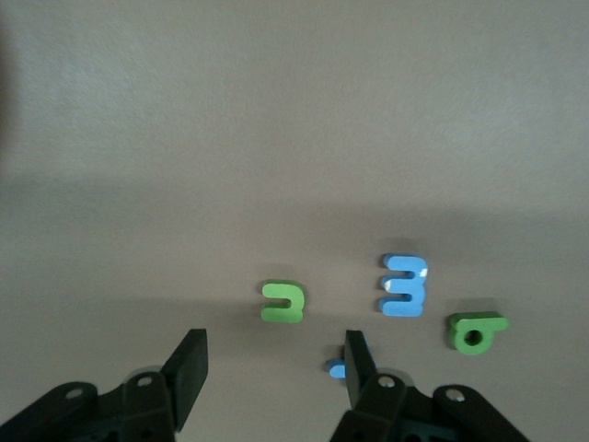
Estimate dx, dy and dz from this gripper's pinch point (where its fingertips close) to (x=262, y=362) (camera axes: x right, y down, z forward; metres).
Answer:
(-0.011, 0.022, 0.053)

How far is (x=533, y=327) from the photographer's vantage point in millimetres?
224

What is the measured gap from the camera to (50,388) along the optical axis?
0.697 feet

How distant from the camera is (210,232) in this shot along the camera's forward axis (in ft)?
0.660

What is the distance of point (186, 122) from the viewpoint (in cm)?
19.0

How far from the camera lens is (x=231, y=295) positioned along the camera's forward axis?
20.9 cm

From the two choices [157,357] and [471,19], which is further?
[157,357]

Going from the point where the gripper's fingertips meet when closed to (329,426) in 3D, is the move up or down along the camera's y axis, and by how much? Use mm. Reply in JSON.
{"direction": "down", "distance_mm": 68}

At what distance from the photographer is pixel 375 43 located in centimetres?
18.8

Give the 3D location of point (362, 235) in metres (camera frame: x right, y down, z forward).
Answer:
(0.037, 0.006, 0.207)

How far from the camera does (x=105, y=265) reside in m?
0.201

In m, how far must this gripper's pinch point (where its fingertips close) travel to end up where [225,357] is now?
0.064

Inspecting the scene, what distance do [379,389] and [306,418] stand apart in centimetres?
13.9

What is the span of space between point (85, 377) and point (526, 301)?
0.274 m

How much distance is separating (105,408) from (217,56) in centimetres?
16.4

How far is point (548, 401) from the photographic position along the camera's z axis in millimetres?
234

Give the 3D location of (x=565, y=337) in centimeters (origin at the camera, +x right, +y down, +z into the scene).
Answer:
(17.2, 7.2, 22.6)

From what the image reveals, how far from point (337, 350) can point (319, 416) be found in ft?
0.155

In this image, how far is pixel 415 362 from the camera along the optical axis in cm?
22.4

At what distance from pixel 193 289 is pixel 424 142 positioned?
0.512 feet

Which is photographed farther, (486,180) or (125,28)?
(486,180)

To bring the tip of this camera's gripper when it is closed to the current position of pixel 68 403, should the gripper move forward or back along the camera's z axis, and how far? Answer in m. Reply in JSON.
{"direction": "back", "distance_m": 0.064}

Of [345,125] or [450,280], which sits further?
[450,280]

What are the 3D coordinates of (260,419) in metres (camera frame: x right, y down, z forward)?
(-0.023, 0.123, 0.225)

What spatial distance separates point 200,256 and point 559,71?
0.225m
